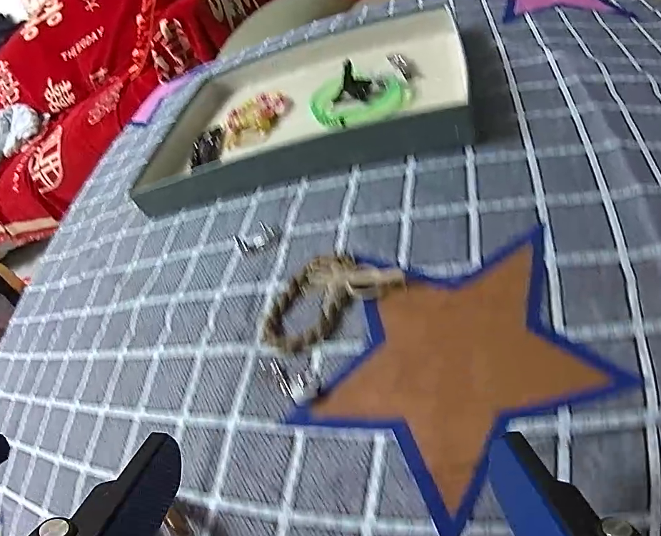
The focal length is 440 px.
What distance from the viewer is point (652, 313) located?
0.160 m

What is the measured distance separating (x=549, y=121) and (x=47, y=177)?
166.4cm

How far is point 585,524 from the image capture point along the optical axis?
0.064 metres

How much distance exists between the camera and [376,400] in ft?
0.631

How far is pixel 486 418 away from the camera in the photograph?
16.7 cm

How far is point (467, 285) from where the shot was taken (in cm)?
21.1

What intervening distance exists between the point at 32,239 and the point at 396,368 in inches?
78.10

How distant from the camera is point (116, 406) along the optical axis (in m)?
0.256

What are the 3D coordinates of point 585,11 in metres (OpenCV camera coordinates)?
(0.269, -0.288, 0.355)

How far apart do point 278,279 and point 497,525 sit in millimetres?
183

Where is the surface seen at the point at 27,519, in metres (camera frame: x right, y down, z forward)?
(-0.228, 0.177, 0.227)

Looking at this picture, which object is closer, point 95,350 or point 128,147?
point 95,350

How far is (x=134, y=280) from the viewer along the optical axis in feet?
1.095

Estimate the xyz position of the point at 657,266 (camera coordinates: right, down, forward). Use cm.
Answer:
(16.0, -0.6, 17.2)

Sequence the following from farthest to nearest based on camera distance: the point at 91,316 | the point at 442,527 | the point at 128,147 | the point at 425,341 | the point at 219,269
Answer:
the point at 128,147 > the point at 91,316 > the point at 219,269 > the point at 425,341 > the point at 442,527

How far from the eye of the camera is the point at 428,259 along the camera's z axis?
23.0 cm

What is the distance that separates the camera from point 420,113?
0.257 metres

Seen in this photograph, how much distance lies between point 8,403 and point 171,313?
0.720 ft

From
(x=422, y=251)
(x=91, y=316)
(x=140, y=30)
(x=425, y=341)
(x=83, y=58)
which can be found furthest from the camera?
(x=83, y=58)

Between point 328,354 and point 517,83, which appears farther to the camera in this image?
point 517,83

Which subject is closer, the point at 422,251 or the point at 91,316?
the point at 422,251

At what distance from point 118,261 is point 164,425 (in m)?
0.190

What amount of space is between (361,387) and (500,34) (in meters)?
0.363
